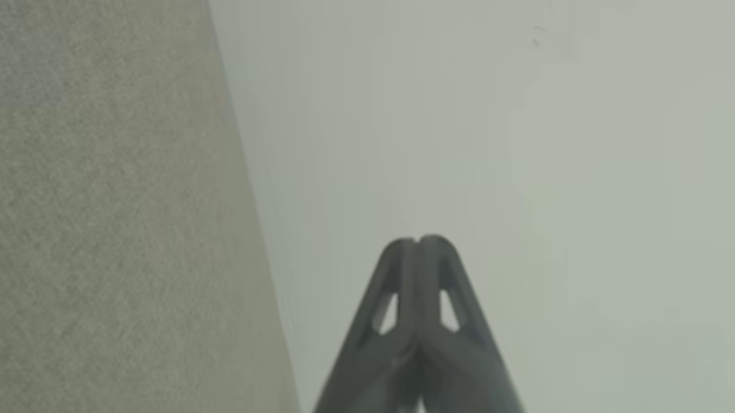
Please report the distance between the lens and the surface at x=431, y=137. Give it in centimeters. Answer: ~61.9 centimeters
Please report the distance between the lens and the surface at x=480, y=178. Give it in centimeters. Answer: ~64.2 centimeters
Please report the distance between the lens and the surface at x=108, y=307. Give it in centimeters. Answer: ~24.9 centimeters
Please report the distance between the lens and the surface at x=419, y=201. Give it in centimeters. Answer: ~66.8 centimeters
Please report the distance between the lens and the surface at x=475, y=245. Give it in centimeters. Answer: ~69.5 centimeters
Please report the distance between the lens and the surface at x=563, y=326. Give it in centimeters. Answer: ~75.3 centimeters
